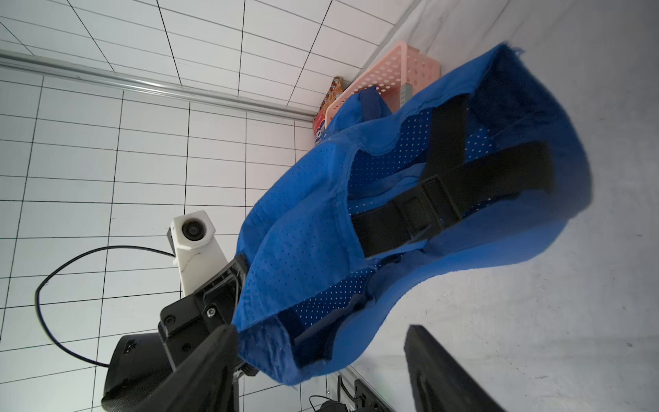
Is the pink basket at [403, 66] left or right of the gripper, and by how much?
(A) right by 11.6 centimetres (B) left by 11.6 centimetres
(A) right by 11.6 centimetres

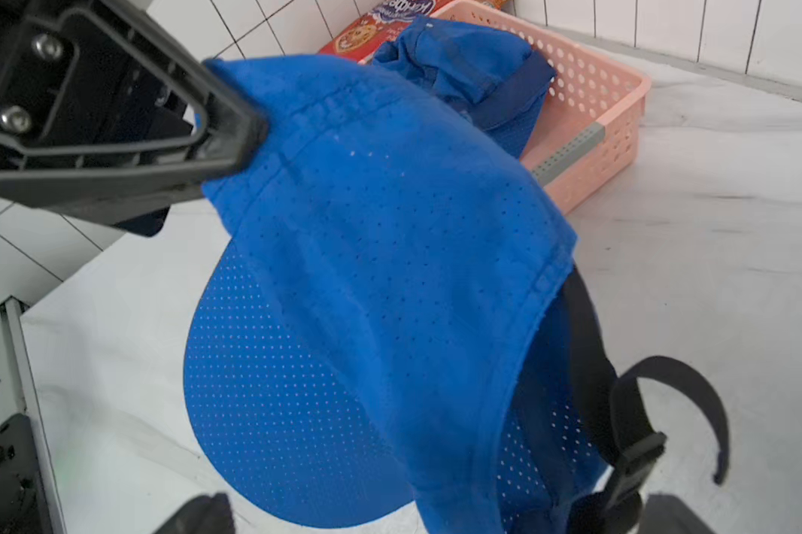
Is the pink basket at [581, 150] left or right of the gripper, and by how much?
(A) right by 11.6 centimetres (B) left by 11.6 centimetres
(A) right by 11.6 centimetres

